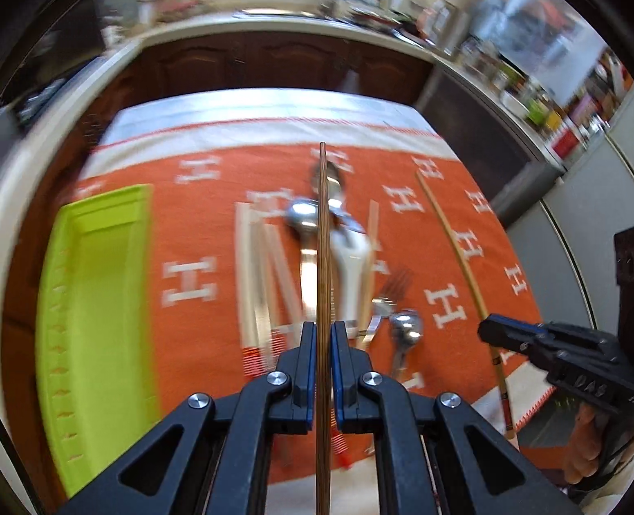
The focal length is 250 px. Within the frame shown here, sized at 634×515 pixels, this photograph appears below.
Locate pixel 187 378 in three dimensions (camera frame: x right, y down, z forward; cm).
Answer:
(-10.6, 9.8, 16.9)

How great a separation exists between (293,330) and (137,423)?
16.8 centimetres

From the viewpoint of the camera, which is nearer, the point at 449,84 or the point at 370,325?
the point at 370,325

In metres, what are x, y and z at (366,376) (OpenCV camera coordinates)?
(0.017, 0.041, 0.078)

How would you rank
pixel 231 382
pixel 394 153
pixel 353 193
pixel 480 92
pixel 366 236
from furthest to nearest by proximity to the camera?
pixel 480 92, pixel 394 153, pixel 353 193, pixel 366 236, pixel 231 382

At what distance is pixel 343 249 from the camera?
238 millimetres

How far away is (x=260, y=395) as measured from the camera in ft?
0.215

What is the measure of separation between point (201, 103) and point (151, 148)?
0.148 m

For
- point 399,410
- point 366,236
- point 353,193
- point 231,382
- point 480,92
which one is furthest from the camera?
point 480,92

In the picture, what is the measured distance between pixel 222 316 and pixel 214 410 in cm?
14.7

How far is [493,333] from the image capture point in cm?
14.7

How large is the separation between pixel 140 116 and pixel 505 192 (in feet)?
3.161

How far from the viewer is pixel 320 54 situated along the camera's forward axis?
670 millimetres

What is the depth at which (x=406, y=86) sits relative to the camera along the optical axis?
2.749 feet

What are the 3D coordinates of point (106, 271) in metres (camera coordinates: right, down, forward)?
(-0.214, 0.011, 0.189)

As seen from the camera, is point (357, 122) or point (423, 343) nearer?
point (423, 343)

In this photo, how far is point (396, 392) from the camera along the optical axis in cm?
6.9

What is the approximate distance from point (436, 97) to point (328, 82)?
1.444 ft

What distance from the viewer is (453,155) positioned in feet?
1.388

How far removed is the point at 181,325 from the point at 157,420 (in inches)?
3.42

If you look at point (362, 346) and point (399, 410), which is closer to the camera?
point (399, 410)

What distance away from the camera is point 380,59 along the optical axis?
718 mm

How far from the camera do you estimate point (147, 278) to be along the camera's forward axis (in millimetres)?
199
